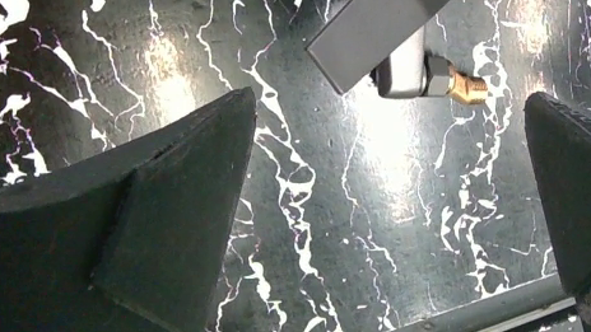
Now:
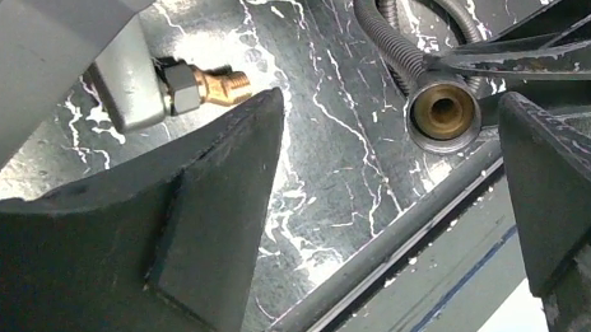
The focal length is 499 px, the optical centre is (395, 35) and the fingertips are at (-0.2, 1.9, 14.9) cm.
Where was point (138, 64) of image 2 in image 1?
[413, 47]
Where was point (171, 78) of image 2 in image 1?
[432, 65]
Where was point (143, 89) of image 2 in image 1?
[411, 67]
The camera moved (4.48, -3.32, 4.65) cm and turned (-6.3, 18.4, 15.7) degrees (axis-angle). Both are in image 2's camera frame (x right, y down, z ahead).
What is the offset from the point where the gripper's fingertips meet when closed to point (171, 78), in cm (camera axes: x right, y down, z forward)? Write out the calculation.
Same point in image 1: (432, 65)
Lens distortion: small
Corrected for the turn = (432, 65) rotated by (6.3, -18.4, -15.7) degrees = (270, 21)
Shift in x = 270 - 171 = 99 px
Pixels from centre = 270 - 395 = -125 px
Depth = (focal length × move right - pixels from centre × move ahead) / shift = (499 × 4.48 - (-125) × 4.65) / 99 = (2235.52 - (-581.25)) / 99 = 2816.77 / 99 = 28.5 cm
Right of the camera = (x - centre x) × depth / focal length = (171 - 395) × 28.5 / 499 = -12.8 cm
Down from the camera = (y - centre y) × depth / focal length = (78 - 35) × 28.5 / 499 = 2.5 cm
Offset = (right, down, depth) - fingertips = (-12.8, 2.5, 28.5) - (-0.2, 1.9, 14.9) = (-12.6, 0.6, 13.6) cm
Would closing now pinch that exact spot? no
